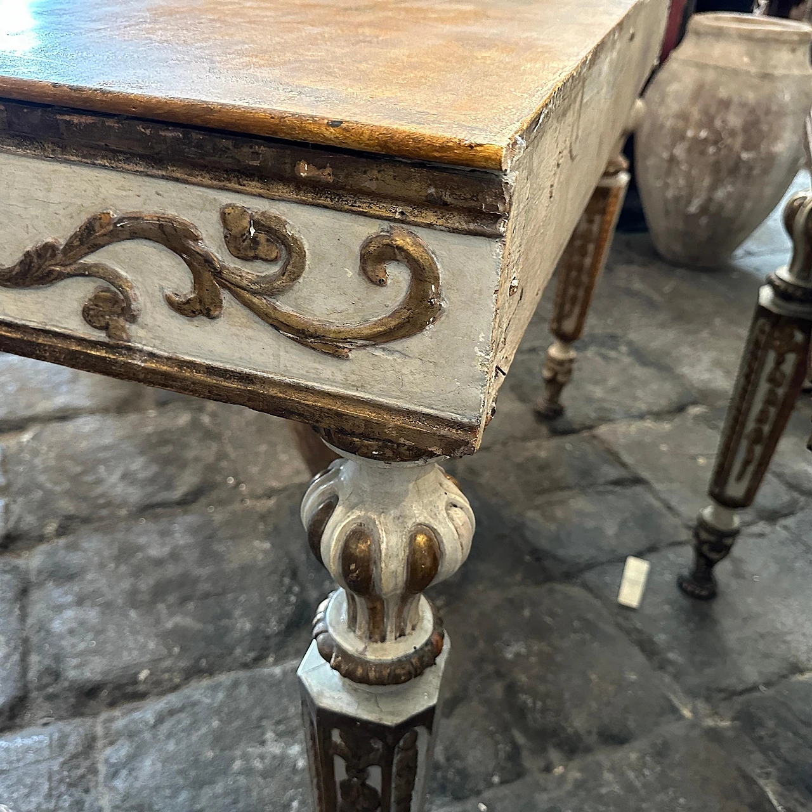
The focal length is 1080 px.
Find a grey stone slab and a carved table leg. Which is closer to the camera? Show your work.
Grey stone slab: at (167, 604), depth ≈ 146.3 cm
Carved table leg: at (580, 279), depth ≈ 169.4 cm
Compare the depths: 146.3 < 169.4
Answer: grey stone slab
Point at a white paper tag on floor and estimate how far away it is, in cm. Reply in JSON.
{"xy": [634, 582], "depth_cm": 152.8}
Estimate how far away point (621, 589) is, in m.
1.518
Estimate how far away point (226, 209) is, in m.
0.846
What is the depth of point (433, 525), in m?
0.967
